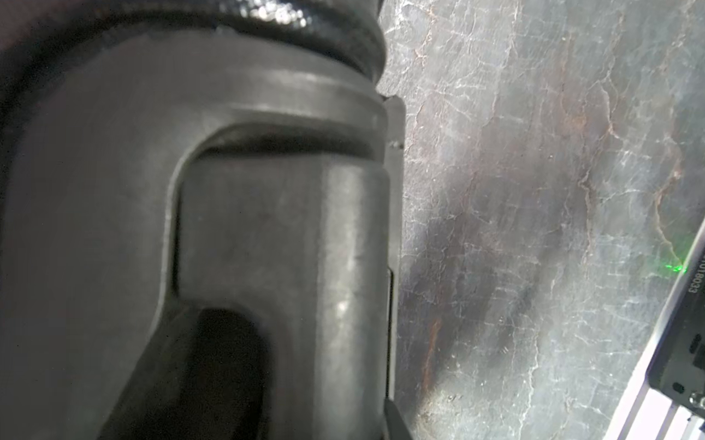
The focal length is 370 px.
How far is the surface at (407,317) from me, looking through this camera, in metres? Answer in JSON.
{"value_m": 0.282}
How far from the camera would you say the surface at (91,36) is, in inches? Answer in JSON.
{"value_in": 2.0}
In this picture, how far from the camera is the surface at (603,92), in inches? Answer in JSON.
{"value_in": 12.4}
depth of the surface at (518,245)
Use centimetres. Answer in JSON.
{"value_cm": 30.1}
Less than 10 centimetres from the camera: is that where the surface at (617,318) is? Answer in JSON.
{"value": false}
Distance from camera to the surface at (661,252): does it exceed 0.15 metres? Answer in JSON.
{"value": true}
